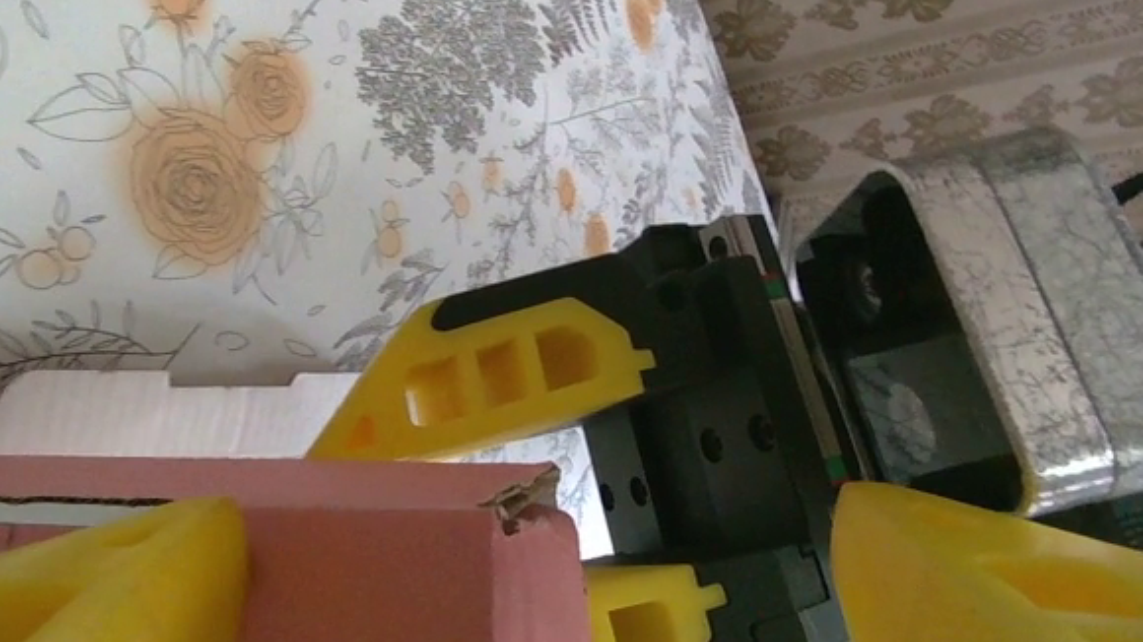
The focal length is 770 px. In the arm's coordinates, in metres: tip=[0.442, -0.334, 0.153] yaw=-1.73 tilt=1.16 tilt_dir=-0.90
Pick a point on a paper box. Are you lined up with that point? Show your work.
Paper box: at (418, 587)
Going straight down, the gripper lands at: (505, 525)
Error right in the image ≈ -0.009 m
Error up in the image ≈ -0.008 m
Image right, in the arm's axes = (cos(yaw), sin(yaw)) = (cos(-1.73), sin(-1.73)) = (-0.159, -0.987)
Image up, in the arm's axes = (-sin(yaw), cos(yaw)) = (0.987, -0.159)
Move = error right × image right + error up × image up = -0.009 × (-0.159, -0.987) + (-0.008) × (0.987, -0.159) = (-0.006, 0.010) m
Target = tip + move = (0.442, -0.334) + (-0.006, 0.010) = (0.436, -0.324) m
Distance to move = √((-0.006)² + 0.010²) = 0.012 m
Lined up (within 0.02 m)? 0.012 < 0.02, so yes
